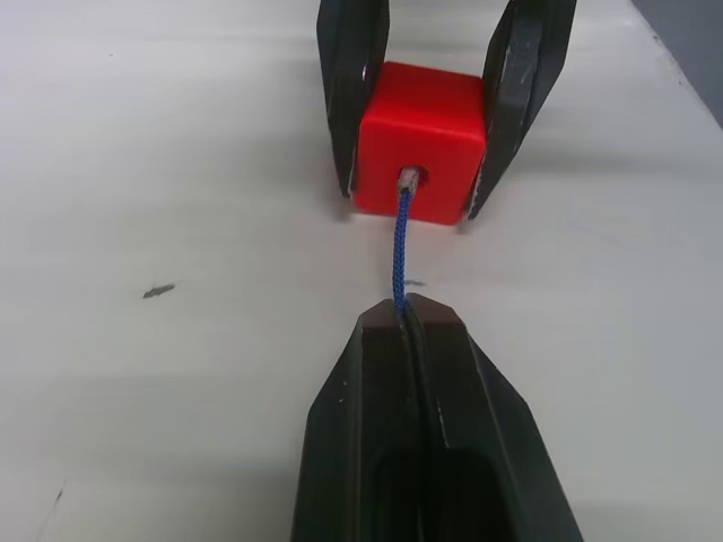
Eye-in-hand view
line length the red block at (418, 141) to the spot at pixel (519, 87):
2.5 centimetres
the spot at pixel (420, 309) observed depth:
8.7 centimetres
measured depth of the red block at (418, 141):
10.5 centimetres
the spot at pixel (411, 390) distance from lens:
6.5 centimetres
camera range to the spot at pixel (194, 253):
11.7 centimetres
